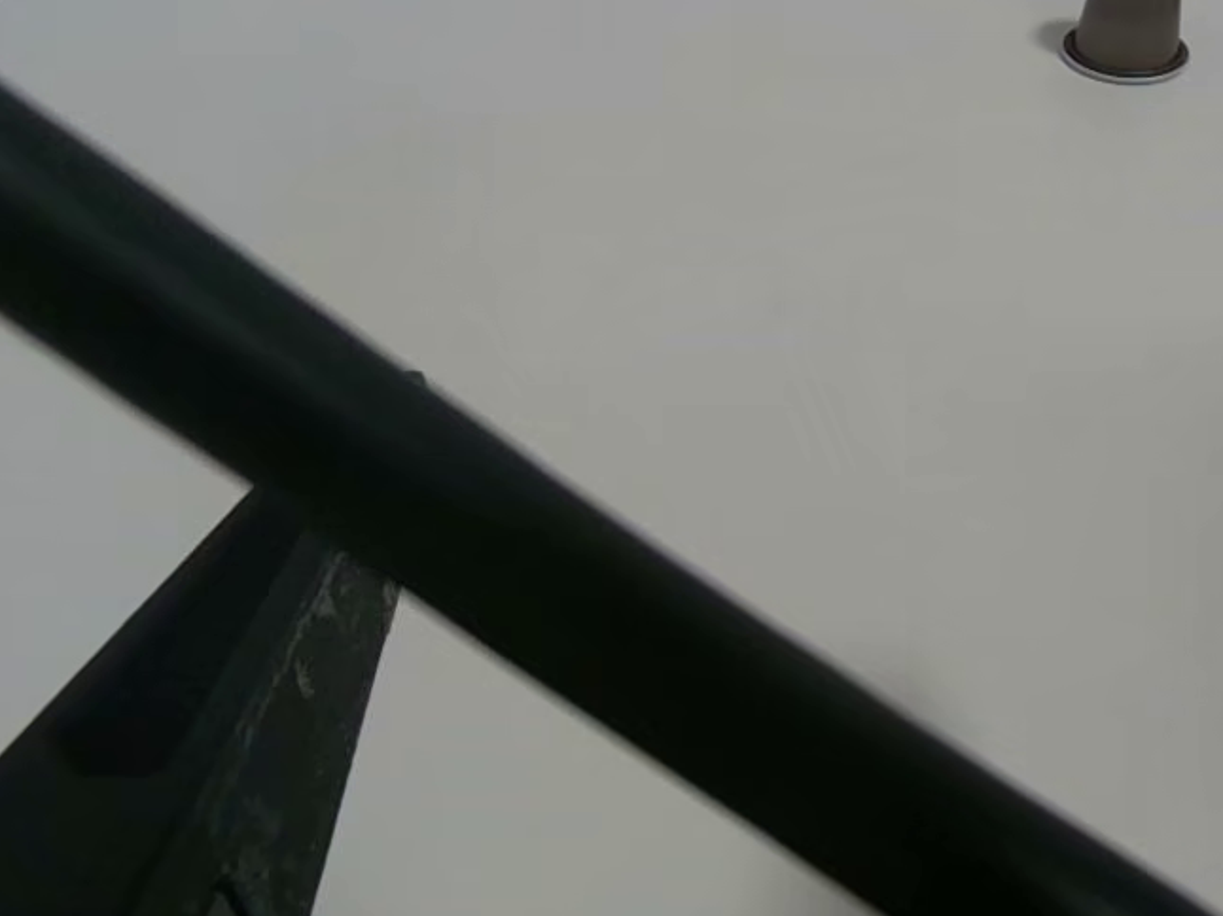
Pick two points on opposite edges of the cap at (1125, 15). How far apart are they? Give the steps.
True size ≈ 2.7 cm
Opposite edges: (1080, 15), (1180, 15)
Apparent size = 1180 - 1080 = 100 px
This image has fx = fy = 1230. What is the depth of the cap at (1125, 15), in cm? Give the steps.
Distance from the camera = focal length · true size / apparent size = 1230 · 2.7 / 100 = 33.2 cm
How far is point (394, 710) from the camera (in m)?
0.201
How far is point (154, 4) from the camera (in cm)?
38.5
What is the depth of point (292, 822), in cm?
8.6
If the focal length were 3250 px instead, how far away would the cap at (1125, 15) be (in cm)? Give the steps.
Distance from the camera = focal length · true size / apparent size = 3250 · 2.7 / 100 = 87.8 cm
